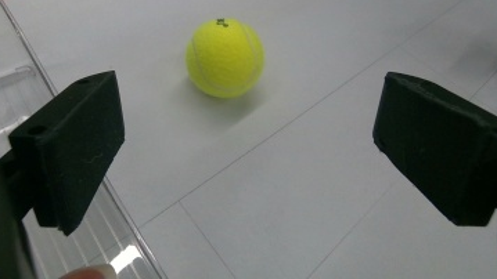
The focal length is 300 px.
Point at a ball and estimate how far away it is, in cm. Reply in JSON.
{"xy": [224, 57], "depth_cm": 22.6}
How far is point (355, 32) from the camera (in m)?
0.36
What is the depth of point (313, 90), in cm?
29.3
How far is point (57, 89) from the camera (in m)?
0.26
